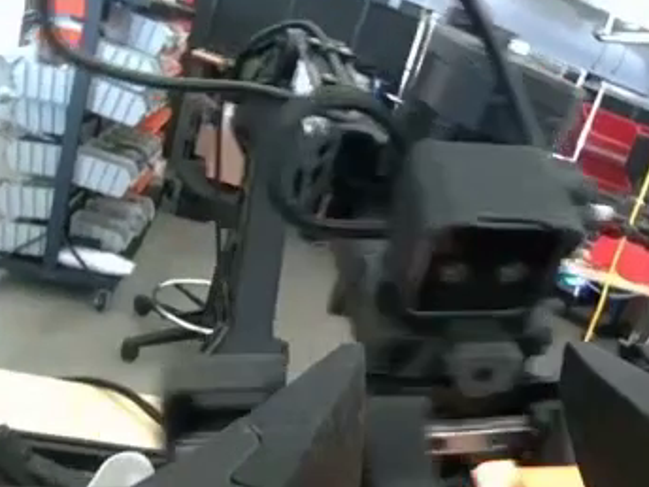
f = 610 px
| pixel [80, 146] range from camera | 99.1 in |
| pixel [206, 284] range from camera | 116.6 in |
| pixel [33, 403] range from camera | 24.6 in |
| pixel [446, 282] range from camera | 7.0 in |
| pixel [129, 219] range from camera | 114.8 in |
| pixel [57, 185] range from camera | 97.3 in |
